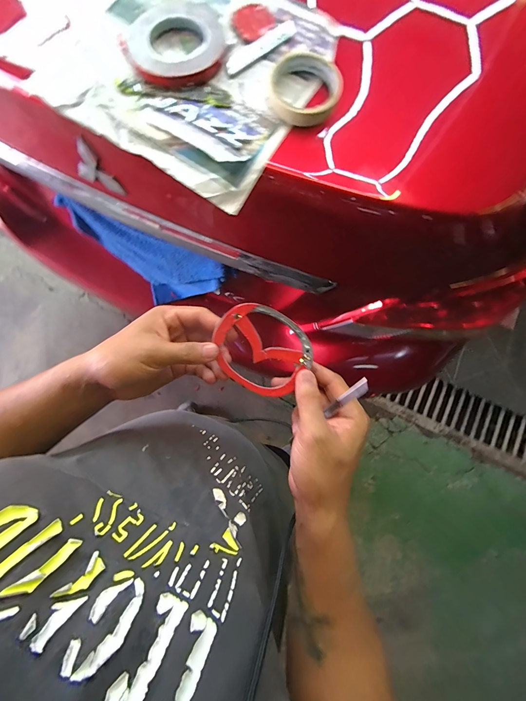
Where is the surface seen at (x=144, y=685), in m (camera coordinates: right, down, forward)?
(-0.061, 0.172, 0.152)

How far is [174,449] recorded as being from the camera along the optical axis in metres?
0.32

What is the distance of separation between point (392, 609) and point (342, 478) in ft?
4.68

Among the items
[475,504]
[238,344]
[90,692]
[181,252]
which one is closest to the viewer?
[90,692]

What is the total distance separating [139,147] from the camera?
369 millimetres

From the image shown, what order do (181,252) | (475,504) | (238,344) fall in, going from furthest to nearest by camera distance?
(475,504) > (238,344) > (181,252)

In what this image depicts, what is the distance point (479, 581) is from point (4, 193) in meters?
2.24

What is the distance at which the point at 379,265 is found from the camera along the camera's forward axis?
645mm

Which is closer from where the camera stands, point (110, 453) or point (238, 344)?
point (110, 453)

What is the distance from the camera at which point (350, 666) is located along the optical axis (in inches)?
9.98

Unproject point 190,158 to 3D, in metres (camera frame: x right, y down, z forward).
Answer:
(-0.089, -0.237, 0.365)

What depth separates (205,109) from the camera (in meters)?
0.37

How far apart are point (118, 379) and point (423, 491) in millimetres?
1487

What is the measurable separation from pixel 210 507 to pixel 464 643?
1629 mm

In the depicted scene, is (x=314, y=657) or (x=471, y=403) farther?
(x=471, y=403)

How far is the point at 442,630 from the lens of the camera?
125.7 cm

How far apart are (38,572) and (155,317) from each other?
0.696 ft

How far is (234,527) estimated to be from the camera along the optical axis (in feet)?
0.97

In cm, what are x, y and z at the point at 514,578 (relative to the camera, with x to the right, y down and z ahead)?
(106.2, 96.1, 124.6)

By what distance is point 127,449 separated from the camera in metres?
0.31

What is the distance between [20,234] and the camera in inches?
35.28

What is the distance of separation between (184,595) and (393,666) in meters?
1.59

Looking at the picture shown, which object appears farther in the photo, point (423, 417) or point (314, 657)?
point (423, 417)
